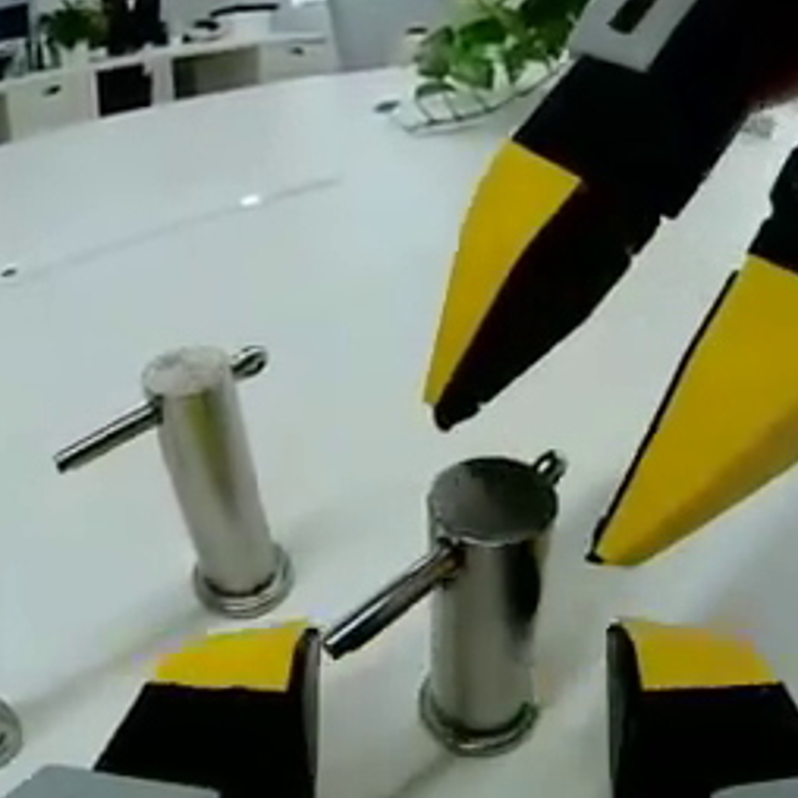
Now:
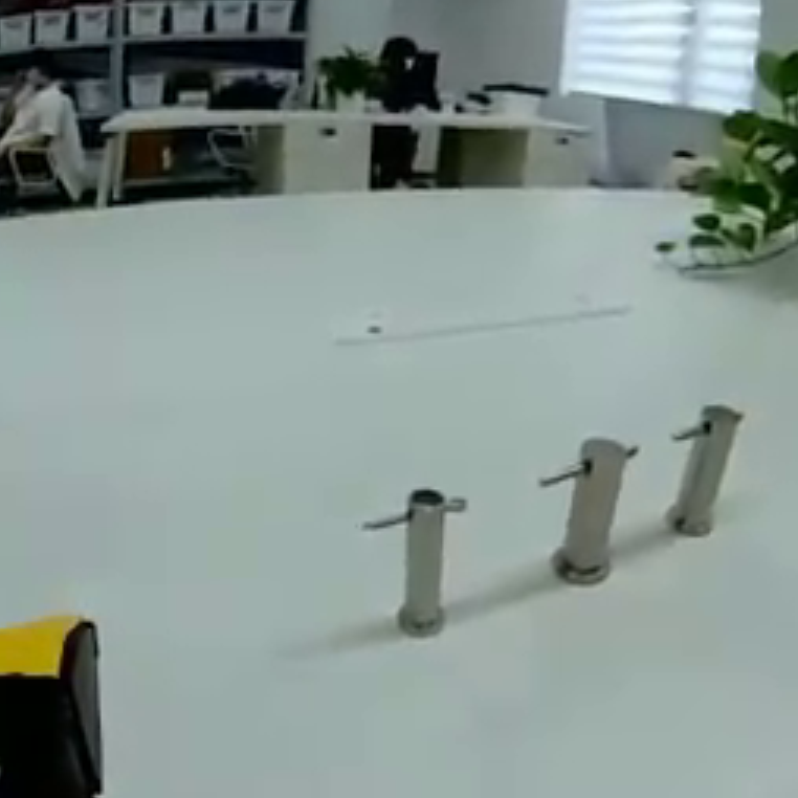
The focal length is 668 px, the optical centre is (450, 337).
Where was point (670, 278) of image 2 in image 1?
[397, 140]
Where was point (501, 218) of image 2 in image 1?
[201, 120]
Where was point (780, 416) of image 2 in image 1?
hidden
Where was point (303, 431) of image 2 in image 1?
out of view
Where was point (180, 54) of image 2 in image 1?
out of view
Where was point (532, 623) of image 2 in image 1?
hidden
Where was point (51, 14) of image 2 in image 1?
out of view
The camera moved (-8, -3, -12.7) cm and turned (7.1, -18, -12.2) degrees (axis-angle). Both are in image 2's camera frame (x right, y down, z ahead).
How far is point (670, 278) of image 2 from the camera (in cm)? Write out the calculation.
In image 1: (397, 140)
Lens distortion: too large to triangulate
Depth by eye ≈ 75.0 cm
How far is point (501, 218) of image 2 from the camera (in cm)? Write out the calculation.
In image 1: (201, 120)
Lens distortion: too large to triangulate
Depth by eye ≈ 98.3 cm
